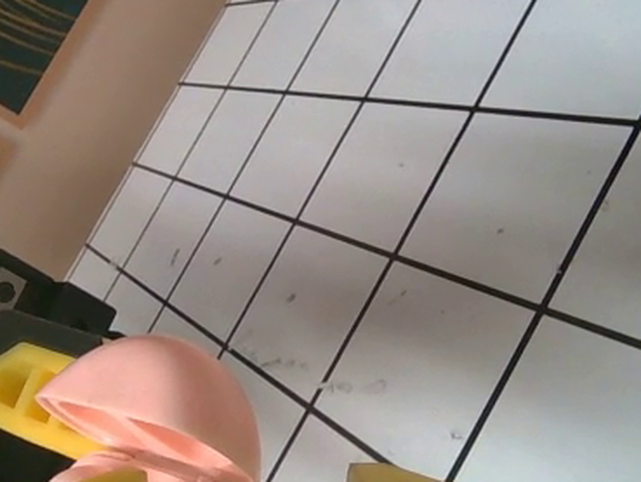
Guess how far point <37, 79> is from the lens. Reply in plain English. Seen from the camera, point <37, 79> lies at a depth of 71.3 centimetres.
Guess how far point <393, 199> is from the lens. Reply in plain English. Seen from the camera, point <393, 199> lies at a depth of 43.0 centimetres.
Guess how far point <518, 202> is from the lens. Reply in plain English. Seen from the camera, point <518, 202> lies at a depth of 36.9 centimetres.
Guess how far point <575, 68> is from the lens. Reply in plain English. Seen from the camera, point <575, 68> lies at a depth of 38.5 centimetres.
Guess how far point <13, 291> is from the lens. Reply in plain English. Seen from the camera, point <13, 291> lies at a depth of 18.5 centimetres.
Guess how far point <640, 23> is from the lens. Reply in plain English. Seen from the camera, point <640, 23> lies at a depth of 37.2 centimetres.
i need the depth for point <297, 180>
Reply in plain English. Seen from the camera, point <297, 180> lies at a depth of 50.7 centimetres.
